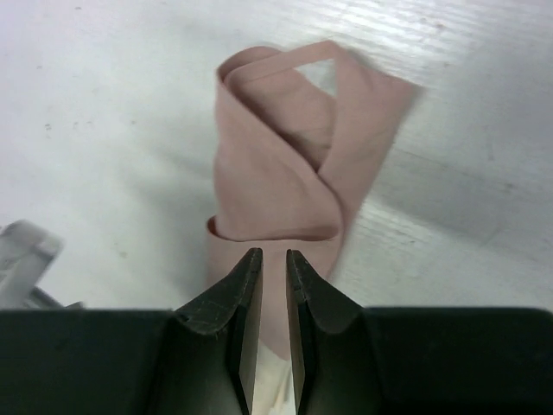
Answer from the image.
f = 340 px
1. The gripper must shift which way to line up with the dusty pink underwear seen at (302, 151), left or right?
right
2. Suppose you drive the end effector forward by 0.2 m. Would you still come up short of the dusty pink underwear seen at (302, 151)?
No.
